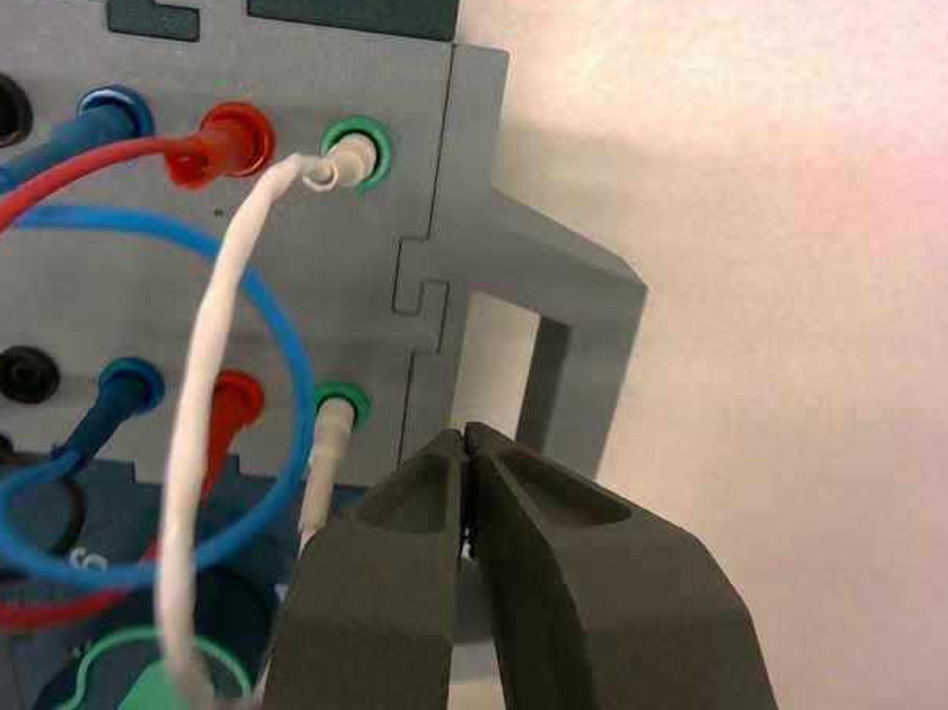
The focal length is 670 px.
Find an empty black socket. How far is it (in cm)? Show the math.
Pixel: (22, 372)
Edges: (25, 345), (25, 403)
Span in the image = 403 - 345 = 58 px
True span ≈ 1.4 cm
Distance = focal length · true span / span in the image = 670 · 1.4 / 58 = 16.2 cm
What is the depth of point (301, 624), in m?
0.070
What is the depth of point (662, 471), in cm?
27.7
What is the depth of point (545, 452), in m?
0.171
